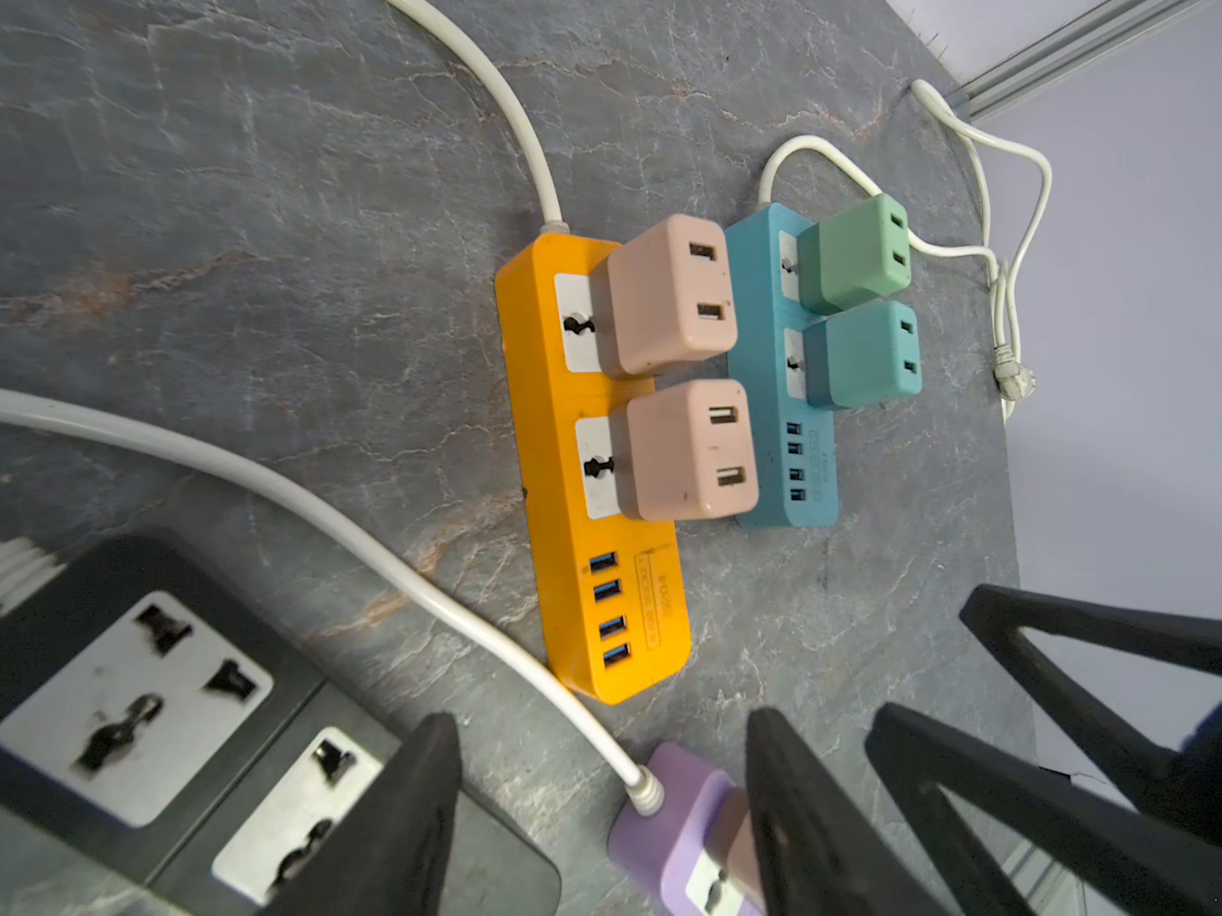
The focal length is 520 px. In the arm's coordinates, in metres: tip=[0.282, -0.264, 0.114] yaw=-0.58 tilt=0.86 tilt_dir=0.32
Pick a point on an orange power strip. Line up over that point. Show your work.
Orange power strip: pixel (607, 564)
Spot straight below the gripper: (411, 656)
Error right in the picture ≈ 0.060 m
Error up in the picture ≈ 0.027 m
Picture right, in the arm's axes = (cos(yaw), sin(yaw)) = (cos(-0.58), sin(-0.58)) = (0.836, -0.548)
Picture up, in the arm's axes = (-sin(yaw), cos(yaw)) = (0.548, 0.836)
Move = error right · picture right + error up · picture up = 0.060 · (0.836, -0.548) + 0.027 · (0.548, 0.836) = (0.065, -0.010) m
Target = tip + move = (0.282, -0.264) + (0.065, -0.010) = (0.347, -0.274) m
Distance to move = √(0.065² + (-0.010)²) = 0.066 m
Lined up before the move (within 0.02 m)? 0.066 ≥ 0.02, so no
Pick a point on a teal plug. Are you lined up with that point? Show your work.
Teal plug: pixel (861, 347)
Spot straight below the gripper: (411, 656)
Error right in the picture ≈ 0.183 m
Error up in the picture ≈ 0.120 m
Picture right, in the arm's axes = (cos(yaw), sin(yaw)) = (cos(-0.58), sin(-0.58)) = (0.836, -0.548)
Picture up, in the arm's axes = (-sin(yaw), cos(yaw)) = (0.548, 0.836)
Move = error right · picture right + error up · picture up = 0.183 · (0.836, -0.548) + 0.120 · (0.548, 0.836) = (0.219, 0.000) m
Target = tip + move = (0.282, -0.264) + (0.219, 0.000) = (0.501, -0.264) m
Distance to move = √(0.219² + 0.000²) = 0.219 m
Lined up (within 0.02 m)? 0.219 ≥ 0.02, so no
